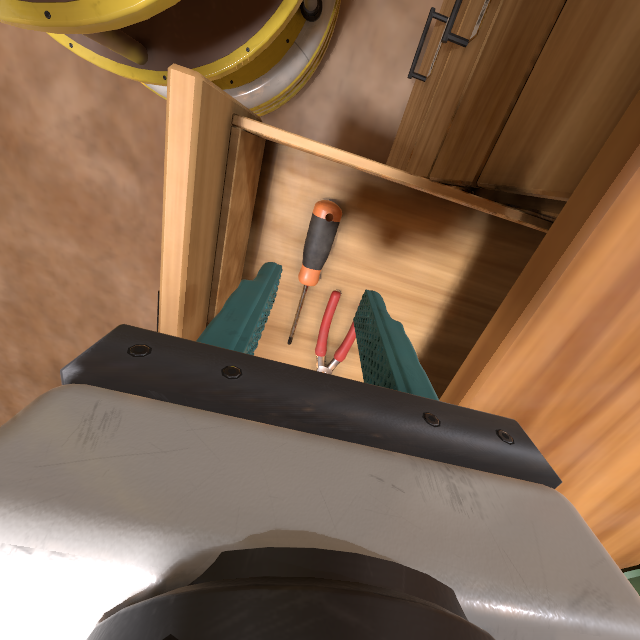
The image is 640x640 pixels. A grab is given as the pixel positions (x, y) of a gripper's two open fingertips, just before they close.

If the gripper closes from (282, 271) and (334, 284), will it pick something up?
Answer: Yes

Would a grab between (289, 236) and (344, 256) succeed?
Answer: Yes

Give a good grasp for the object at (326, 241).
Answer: [[287, 256], [340, 265]]

